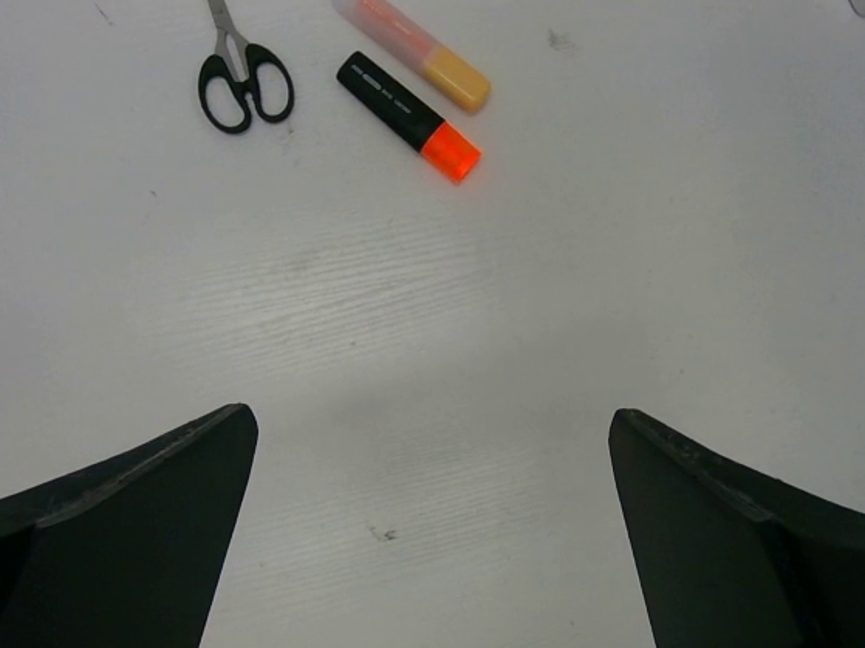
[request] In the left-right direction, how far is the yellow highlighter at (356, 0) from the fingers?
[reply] 6.0 cm to the left.
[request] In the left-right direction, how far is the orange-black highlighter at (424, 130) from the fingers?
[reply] 1.6 cm to the left.
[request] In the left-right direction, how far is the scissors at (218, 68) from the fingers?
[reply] 14.8 cm to the left.
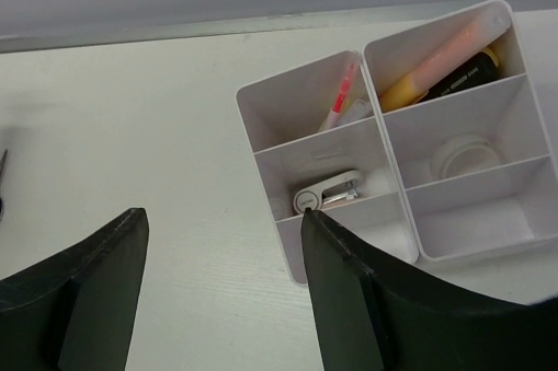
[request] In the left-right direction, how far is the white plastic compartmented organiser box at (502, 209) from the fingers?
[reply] 22.9 cm to the right.
